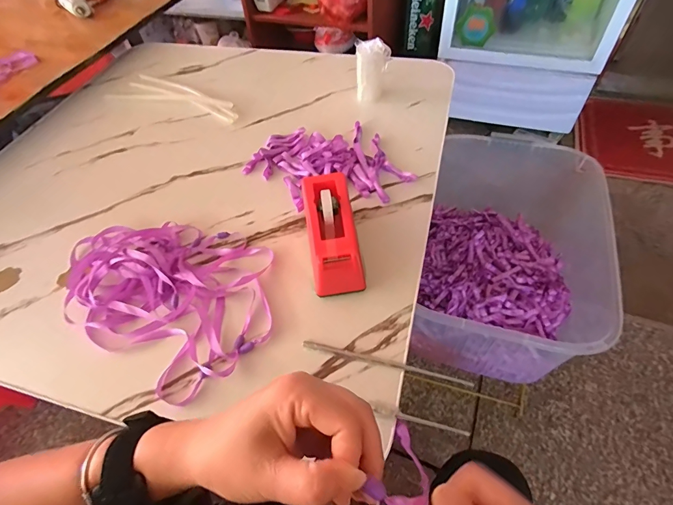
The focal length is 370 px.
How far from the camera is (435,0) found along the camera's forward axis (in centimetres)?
159.2

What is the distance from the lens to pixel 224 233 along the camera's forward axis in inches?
20.49

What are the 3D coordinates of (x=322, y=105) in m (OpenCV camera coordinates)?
(-0.027, -0.287, 0.714)

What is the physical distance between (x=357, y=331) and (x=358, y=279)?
60 mm

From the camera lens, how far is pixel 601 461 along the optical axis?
37.09 inches

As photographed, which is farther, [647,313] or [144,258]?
[647,313]

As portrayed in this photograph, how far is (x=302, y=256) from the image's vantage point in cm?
48.8

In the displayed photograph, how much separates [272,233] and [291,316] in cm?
14.1

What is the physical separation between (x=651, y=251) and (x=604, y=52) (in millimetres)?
758

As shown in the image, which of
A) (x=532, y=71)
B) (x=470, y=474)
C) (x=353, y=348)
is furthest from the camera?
(x=532, y=71)

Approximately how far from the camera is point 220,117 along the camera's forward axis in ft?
2.324

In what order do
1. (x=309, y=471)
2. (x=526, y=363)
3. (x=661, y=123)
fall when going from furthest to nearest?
(x=661, y=123), (x=526, y=363), (x=309, y=471)

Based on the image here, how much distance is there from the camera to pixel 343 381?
0.388 metres

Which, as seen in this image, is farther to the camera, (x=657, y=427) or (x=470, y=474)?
(x=657, y=427)

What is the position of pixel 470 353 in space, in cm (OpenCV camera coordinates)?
(24.9, 18.8, 68.3)

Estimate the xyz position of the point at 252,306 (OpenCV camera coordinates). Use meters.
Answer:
(-0.102, 0.066, 0.446)

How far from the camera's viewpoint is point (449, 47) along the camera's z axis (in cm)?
151.5

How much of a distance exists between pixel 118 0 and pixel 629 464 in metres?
1.853

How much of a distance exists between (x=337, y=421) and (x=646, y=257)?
1639mm

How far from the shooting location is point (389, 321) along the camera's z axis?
0.427m

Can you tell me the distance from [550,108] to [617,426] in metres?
1.235

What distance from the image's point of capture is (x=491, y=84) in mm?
1594

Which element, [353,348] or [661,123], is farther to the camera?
[661,123]
